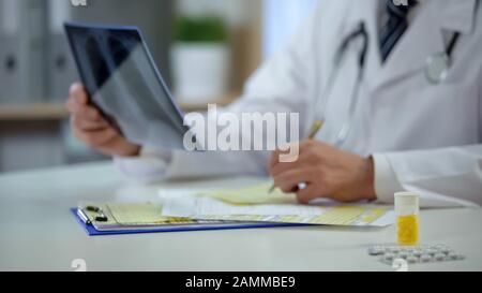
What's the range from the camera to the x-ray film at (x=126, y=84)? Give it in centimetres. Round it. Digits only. 186
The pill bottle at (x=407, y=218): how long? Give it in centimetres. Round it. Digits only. 6
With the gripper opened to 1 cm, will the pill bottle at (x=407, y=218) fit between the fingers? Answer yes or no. no
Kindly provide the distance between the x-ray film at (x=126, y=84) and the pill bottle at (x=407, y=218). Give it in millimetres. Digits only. 479
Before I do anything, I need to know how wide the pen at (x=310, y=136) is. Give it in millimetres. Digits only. 8
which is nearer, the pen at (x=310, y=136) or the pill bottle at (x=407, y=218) pill bottle
